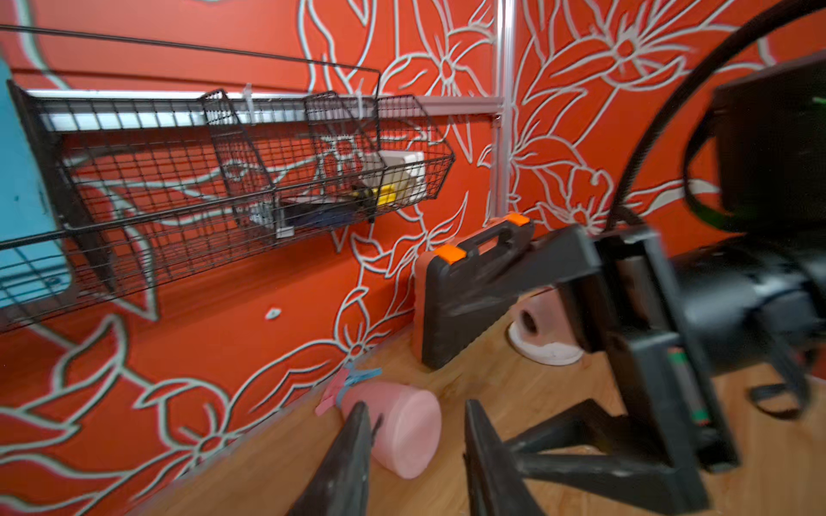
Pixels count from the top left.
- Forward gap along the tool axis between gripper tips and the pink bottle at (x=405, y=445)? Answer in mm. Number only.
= 124
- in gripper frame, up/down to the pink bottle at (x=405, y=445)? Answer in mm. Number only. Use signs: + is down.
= 224
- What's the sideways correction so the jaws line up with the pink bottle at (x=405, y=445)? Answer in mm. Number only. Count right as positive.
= -13
